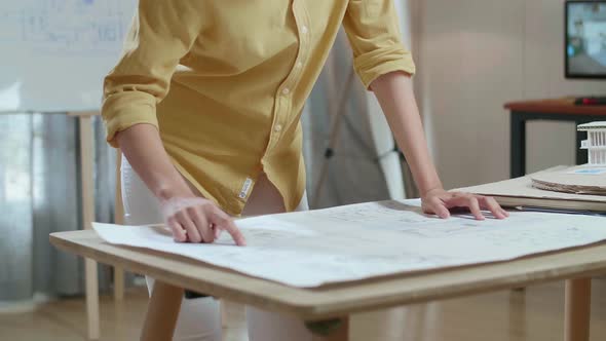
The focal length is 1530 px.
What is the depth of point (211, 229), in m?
2.460
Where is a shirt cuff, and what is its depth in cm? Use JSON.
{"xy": [382, 64], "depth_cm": 310.7}
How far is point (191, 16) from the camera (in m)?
2.838
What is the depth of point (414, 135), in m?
3.023
